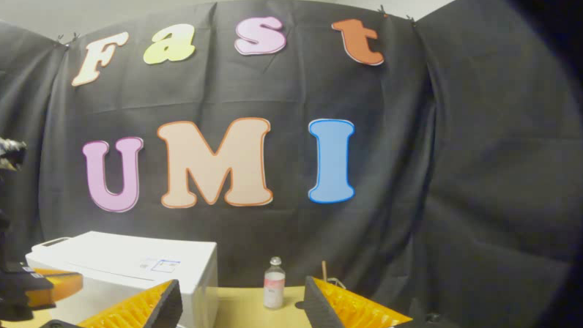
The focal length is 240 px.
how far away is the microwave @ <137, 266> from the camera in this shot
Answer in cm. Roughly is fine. 34 centimeters
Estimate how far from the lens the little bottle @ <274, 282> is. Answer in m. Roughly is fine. 0.59 meters
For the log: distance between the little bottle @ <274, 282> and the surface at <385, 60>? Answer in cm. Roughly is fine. 98 centimeters
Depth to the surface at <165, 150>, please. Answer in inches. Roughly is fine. 28 inches
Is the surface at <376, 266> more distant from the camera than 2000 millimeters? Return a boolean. False
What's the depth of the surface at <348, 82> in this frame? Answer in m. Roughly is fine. 0.80 meters
